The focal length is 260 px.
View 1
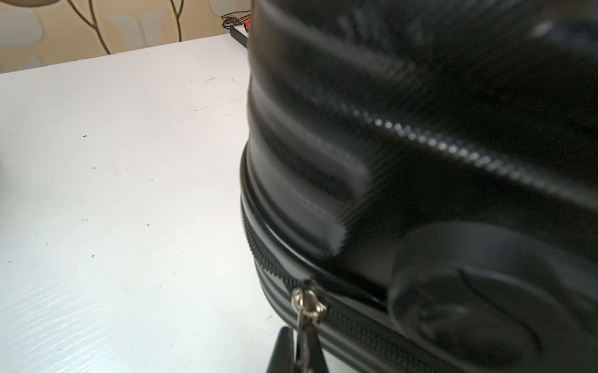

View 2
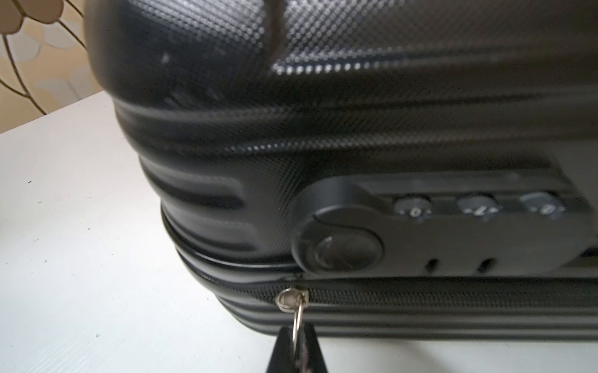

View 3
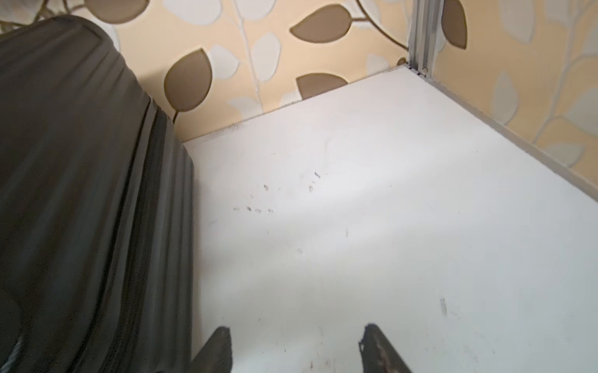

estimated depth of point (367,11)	49 cm.
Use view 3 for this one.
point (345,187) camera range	33 cm.
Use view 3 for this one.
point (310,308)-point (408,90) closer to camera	Point (310,308).
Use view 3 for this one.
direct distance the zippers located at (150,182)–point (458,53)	48 cm.
